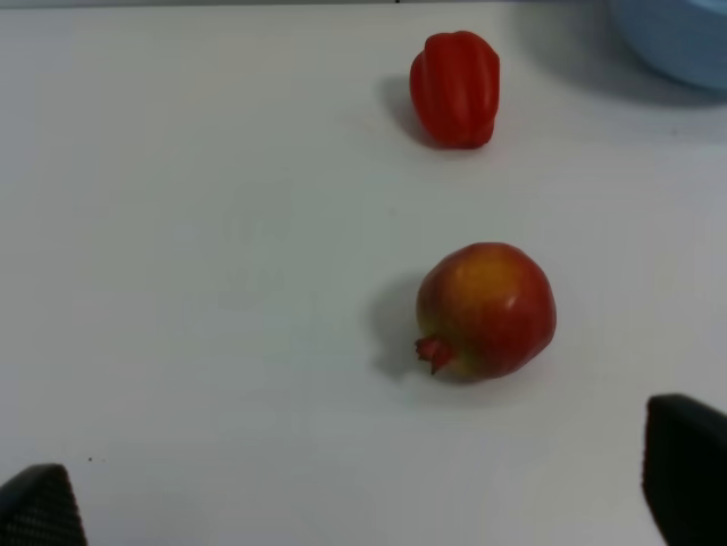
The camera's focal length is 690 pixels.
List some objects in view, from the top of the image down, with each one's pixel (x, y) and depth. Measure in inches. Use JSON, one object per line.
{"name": "blue bowl", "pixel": [684, 40], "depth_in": 19.7}
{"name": "red bell pepper", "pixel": [454, 82], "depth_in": 19.9}

